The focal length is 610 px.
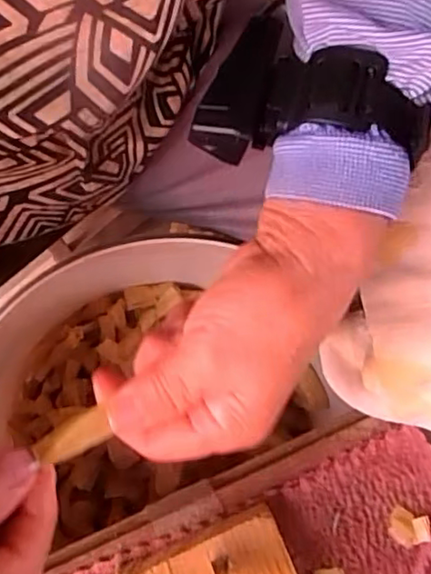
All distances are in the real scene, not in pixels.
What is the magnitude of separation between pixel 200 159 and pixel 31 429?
11.27 inches

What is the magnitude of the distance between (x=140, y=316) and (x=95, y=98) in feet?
1.012

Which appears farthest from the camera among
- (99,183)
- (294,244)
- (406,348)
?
(99,183)

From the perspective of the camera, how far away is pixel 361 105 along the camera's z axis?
260 mm

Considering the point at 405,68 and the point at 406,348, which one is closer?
the point at 405,68

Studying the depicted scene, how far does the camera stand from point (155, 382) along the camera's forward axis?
0.842 ft

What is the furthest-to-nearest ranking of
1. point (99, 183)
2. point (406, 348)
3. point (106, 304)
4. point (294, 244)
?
point (106, 304), point (99, 183), point (406, 348), point (294, 244)

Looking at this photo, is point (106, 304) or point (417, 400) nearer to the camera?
point (417, 400)

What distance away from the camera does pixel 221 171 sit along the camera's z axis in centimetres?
37.9

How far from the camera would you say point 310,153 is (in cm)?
26.6

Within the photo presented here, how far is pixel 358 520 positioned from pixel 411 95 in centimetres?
23.9

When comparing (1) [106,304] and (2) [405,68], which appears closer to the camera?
(2) [405,68]

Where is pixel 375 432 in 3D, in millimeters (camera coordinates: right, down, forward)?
(93, 85, 377)

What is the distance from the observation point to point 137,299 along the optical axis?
0.546 m

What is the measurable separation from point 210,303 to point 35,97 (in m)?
0.113

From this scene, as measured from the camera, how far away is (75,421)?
259 mm

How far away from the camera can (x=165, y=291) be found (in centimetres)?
54.2

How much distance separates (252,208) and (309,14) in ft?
0.453

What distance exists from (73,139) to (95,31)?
8.9cm

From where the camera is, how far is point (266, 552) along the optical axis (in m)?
0.344

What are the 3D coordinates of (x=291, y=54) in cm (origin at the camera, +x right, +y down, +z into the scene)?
(3.8, -11.7, 30.2)

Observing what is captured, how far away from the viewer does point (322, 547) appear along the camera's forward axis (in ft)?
1.191

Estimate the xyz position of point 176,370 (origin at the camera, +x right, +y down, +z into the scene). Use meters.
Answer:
(-0.016, 0.034, 0.254)
